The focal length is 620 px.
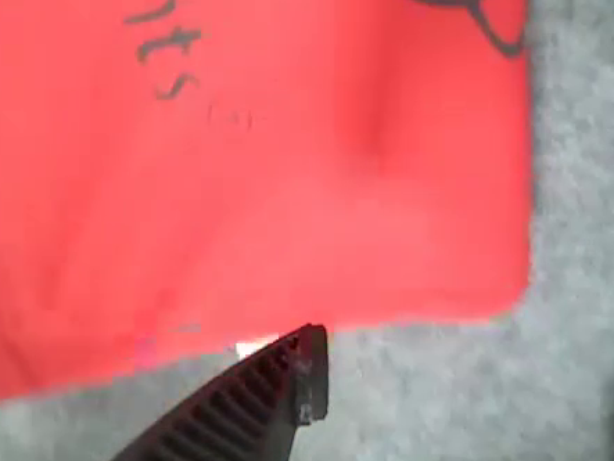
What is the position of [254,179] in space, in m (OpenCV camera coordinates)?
(-0.015, -0.015, 0.185)

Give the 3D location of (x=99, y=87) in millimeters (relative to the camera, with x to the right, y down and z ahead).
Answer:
(-55, -38, 176)

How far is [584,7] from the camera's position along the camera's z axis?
0.158 m

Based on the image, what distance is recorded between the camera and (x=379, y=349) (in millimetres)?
211

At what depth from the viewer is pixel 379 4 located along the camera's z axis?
16.0 cm

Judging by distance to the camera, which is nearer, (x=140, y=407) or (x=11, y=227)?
(x=11, y=227)

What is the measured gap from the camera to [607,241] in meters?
0.187

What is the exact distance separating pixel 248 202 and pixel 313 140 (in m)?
0.028

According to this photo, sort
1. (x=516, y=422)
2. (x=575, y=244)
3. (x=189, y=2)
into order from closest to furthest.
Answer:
(x=189, y=2) < (x=575, y=244) < (x=516, y=422)

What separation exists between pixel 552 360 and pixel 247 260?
0.361 feet

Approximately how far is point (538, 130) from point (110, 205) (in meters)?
0.126

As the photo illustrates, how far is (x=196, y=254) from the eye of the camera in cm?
19.7

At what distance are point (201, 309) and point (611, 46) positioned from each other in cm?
14.5

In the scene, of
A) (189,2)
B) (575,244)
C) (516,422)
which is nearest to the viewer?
(189,2)

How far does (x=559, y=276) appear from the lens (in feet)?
0.636

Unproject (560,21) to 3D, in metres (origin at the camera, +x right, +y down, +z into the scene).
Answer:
(0.066, -0.055, 0.160)

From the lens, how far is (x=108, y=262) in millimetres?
201

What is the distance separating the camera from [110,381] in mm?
222

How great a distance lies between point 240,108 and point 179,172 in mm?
27

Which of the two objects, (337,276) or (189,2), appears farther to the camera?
(337,276)

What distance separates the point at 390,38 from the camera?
164 millimetres

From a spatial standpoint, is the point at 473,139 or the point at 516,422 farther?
the point at 516,422

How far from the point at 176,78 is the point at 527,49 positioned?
9.4 centimetres
